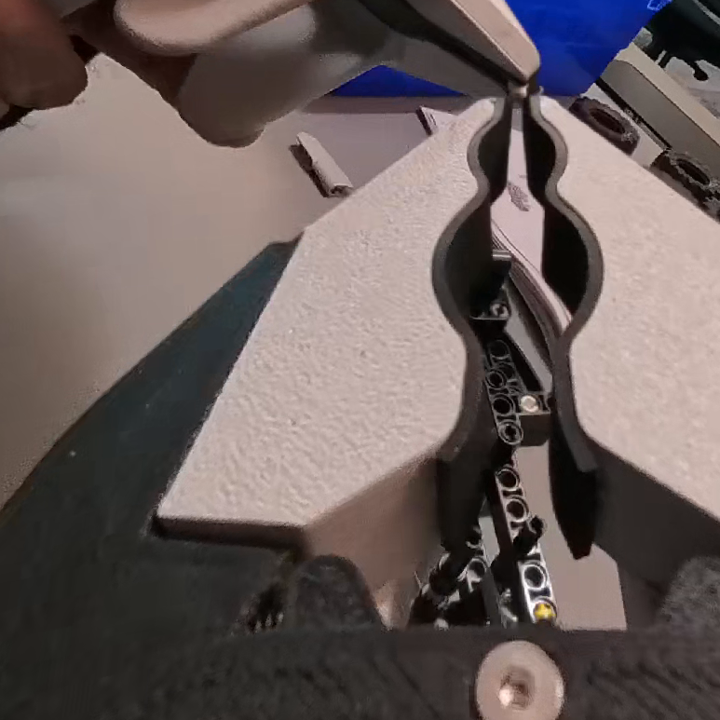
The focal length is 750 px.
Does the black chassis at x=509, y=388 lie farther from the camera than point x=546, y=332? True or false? false
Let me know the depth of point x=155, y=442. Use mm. 80 millimetres
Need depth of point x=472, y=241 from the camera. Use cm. 10.0 centimetres
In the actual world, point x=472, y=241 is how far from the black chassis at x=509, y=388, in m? 0.125 metres
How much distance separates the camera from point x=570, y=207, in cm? 9.6 centimetres
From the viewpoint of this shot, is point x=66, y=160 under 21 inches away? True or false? true
